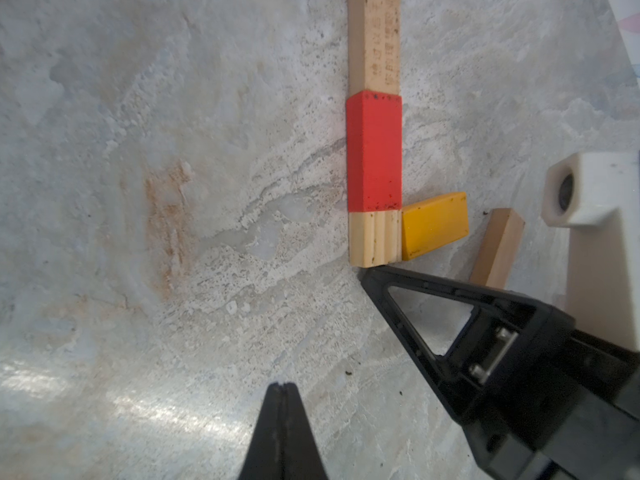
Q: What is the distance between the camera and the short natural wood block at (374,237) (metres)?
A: 0.158 m
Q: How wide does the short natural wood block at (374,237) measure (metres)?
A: 0.032 m
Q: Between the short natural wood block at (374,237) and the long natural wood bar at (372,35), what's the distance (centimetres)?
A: 10.1 cm
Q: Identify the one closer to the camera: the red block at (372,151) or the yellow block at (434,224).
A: The red block
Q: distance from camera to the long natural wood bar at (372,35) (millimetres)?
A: 147 mm
